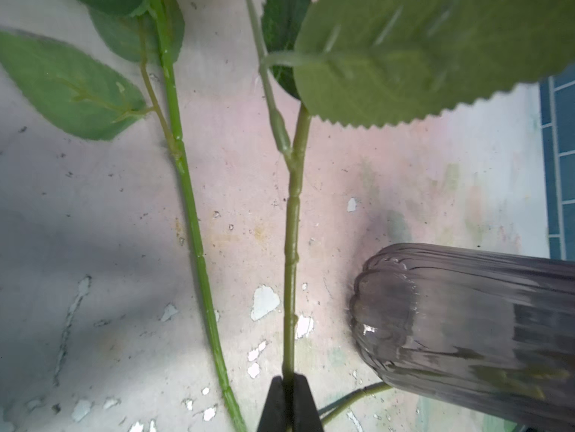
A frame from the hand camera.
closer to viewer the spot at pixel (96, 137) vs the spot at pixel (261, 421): The spot at pixel (261, 421)
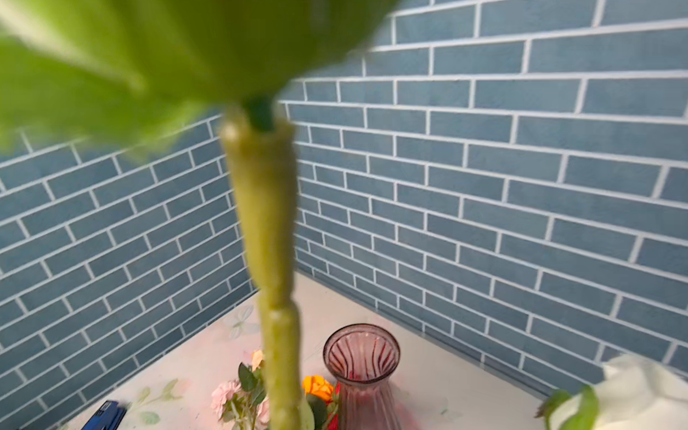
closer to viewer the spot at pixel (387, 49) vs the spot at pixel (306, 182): The spot at pixel (387, 49)
